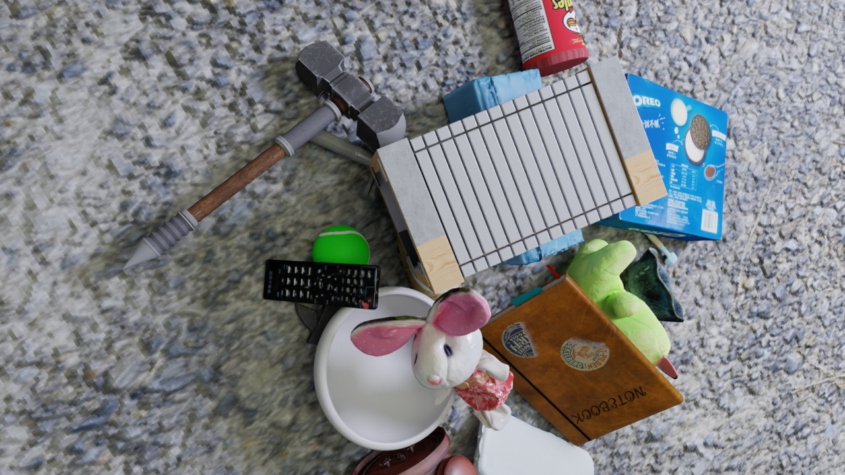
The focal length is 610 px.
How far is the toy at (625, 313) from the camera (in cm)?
79.3
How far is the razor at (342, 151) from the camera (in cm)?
70.8
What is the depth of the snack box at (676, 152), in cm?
85.5
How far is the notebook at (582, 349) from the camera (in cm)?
76.2
